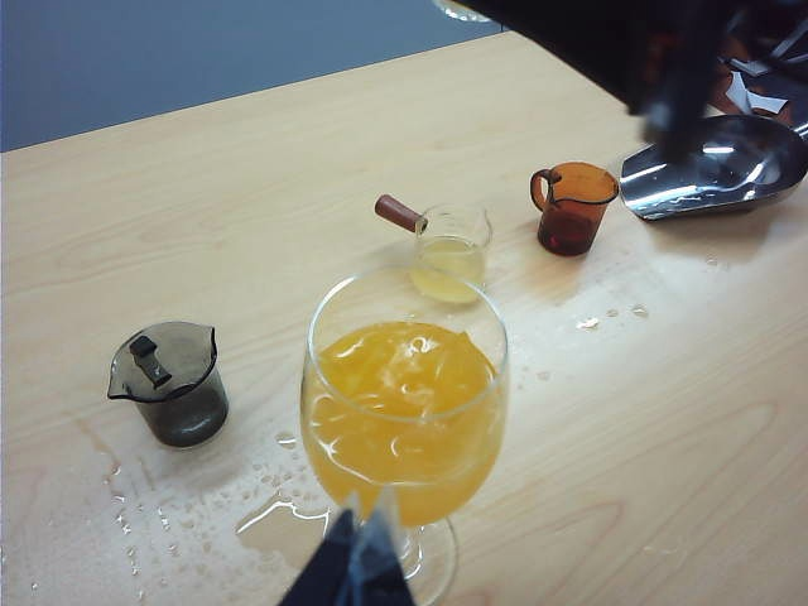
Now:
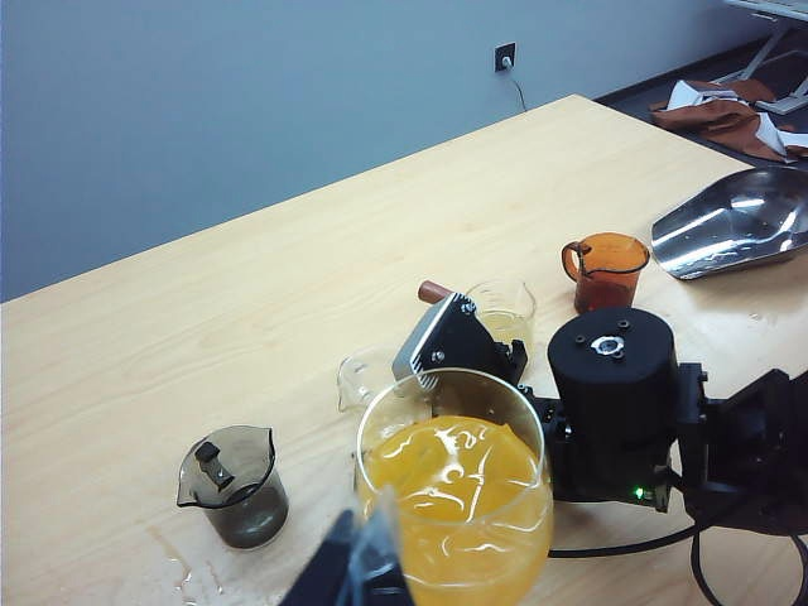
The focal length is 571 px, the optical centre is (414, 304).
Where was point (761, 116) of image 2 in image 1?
[734, 75]
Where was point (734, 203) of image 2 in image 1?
[705, 149]
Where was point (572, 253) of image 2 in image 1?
[542, 180]
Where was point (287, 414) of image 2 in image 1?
[232, 318]
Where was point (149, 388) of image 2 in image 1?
[83, 278]
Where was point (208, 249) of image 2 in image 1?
[155, 138]
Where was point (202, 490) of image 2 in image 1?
[136, 385]
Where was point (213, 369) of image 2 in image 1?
[155, 265]
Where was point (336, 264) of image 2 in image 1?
[294, 169]
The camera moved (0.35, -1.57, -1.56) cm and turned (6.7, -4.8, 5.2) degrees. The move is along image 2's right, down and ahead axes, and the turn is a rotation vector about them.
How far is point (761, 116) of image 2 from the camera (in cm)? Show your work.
Same point in image 1: (734, 75)
Lens distortion: small
Corrected for the turn = (734, 75) rotated by (-6.7, 4.8, -5.2) degrees = (765, 110)
Disparity in y = 110 - 116 = -6 px, too small to triangulate
Depth by eye ≈ 229.4 cm
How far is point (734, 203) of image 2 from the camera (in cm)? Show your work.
Same point in image 1: (705, 149)
Lens distortion: small
Corrected for the turn = (705, 149) rotated by (-6.7, 4.8, -5.2) degrees = (746, 185)
Disparity in y = 185 - 203 = -18 px
Pixels from centre = 185 - 304 = -119 px
Depth = (focal length · move down - pixels from centre · move ahead) / disparity = (571 · (-1.57) - (-119) · (-1.56)) / (-18) = (-896.47 - 185.64) / (-18) = -1082.11 / (-18) = 60.1 cm
